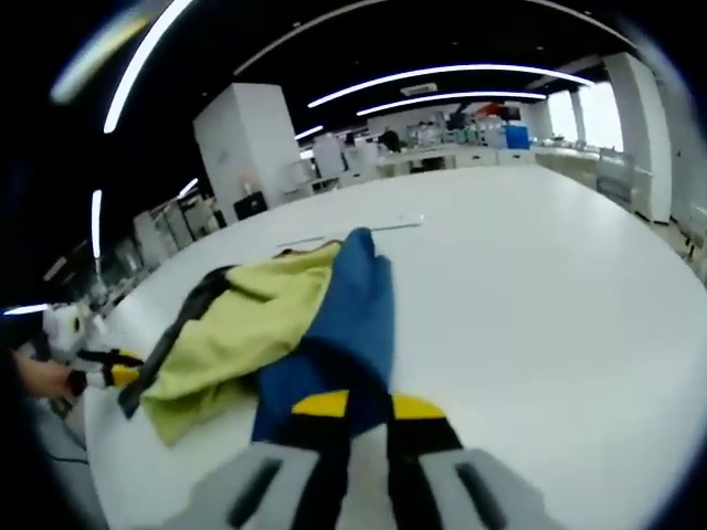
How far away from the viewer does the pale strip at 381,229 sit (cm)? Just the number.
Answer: 36.8
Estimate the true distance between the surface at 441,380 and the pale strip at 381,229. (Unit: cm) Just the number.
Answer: 28.3
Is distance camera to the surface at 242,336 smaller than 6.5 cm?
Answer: No.
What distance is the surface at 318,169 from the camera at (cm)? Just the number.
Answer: 227.9
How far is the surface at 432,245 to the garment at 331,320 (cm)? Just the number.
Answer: 17.5
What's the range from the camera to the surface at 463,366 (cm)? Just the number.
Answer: 12.9
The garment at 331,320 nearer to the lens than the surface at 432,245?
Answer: Yes.
